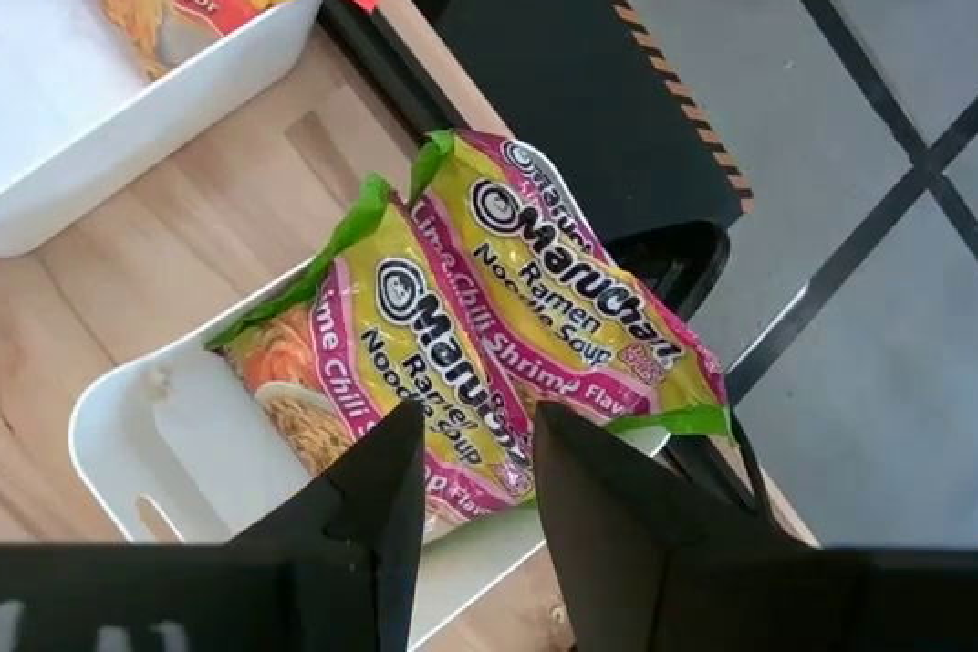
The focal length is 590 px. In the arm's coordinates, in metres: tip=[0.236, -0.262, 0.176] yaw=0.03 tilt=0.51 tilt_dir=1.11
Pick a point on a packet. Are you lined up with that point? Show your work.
Packet: at (582, 335)
Spot straight below the gripper: (373, 405)
Error right in the picture ≈ 0.072 m
Error up in the picture ≈ 0.026 m
Picture right, in the arm's axes = (cos(yaw), sin(yaw)) = (cos(0.03), sin(0.03)) = (1.000, 0.030)
Picture up, in the arm's axes = (-sin(yaw), cos(yaw)) = (-0.030, 1.000)
Move = error right * picture right + error up * picture up = 0.072 * (1.000, 0.030) + 0.026 * (-0.030, 1.000) = (0.071, 0.028) m
New position = tip + move = (0.236, -0.262) + (0.071, 0.028) = (0.307, -0.234) m
Distance to move = sqrt(0.071^2 + 0.028^2) = 0.076 m
Lined up (within 0.02 m)? 0.076 >= 0.02, so no
